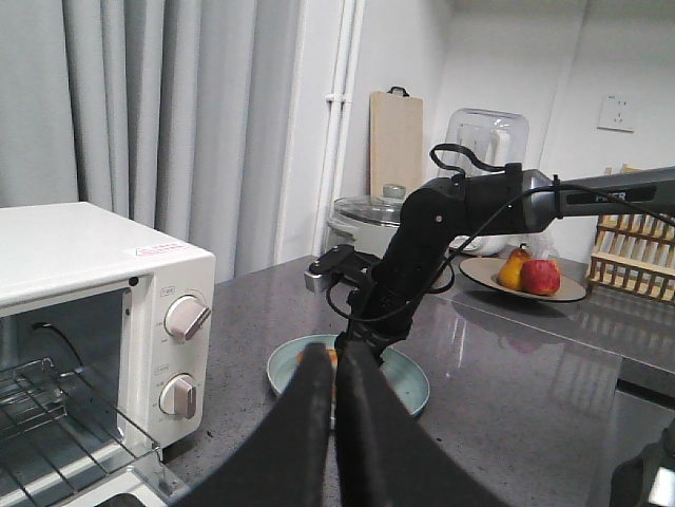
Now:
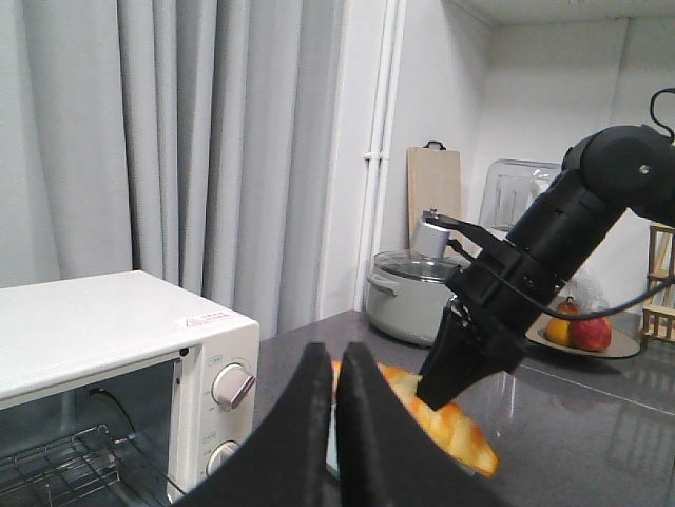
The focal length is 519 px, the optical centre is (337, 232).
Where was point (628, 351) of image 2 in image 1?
[574, 295]
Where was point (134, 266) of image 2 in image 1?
[80, 198]
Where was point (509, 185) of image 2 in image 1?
[471, 134]
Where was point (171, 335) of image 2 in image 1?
[119, 264]
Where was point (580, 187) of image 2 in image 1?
moved
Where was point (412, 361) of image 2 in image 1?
hidden
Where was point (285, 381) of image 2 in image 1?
[241, 321]
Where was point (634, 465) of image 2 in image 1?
[576, 399]
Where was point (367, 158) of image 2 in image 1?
[329, 100]
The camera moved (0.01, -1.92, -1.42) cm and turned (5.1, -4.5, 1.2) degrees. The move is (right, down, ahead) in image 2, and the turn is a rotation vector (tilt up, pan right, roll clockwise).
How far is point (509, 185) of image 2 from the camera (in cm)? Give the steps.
Match in image 1: (471, 134)
Lens distortion: small
With the camera's turn undone = (471, 134) rotated by (-5.1, 4.5, -1.2) degrees = (512, 176)
Shift in y = 176 − 185 = -9 px, too small to triangulate
Depth ≈ 140.2 cm
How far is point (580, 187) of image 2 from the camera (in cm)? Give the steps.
Match in image 1: it moved, so can't triangulate
Depth ≈ 38.3 cm
